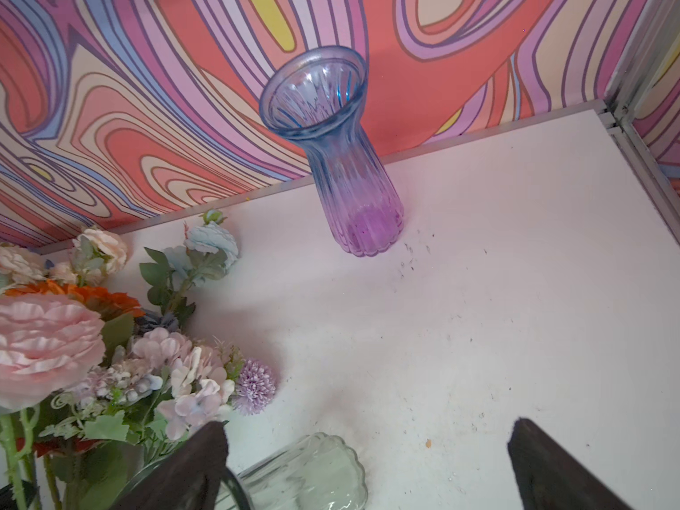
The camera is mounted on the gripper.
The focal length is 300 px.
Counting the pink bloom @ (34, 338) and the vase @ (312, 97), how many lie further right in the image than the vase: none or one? none
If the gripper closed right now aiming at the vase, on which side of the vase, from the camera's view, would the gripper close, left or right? right
